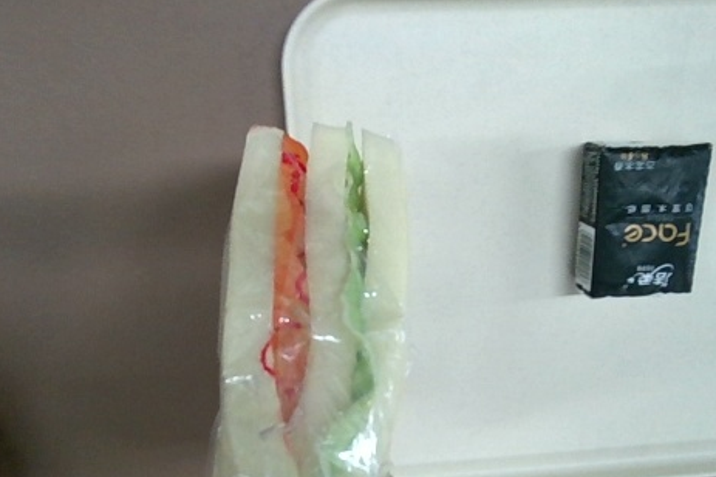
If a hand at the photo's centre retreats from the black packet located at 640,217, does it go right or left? Left.
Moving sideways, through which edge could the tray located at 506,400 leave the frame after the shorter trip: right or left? Right.
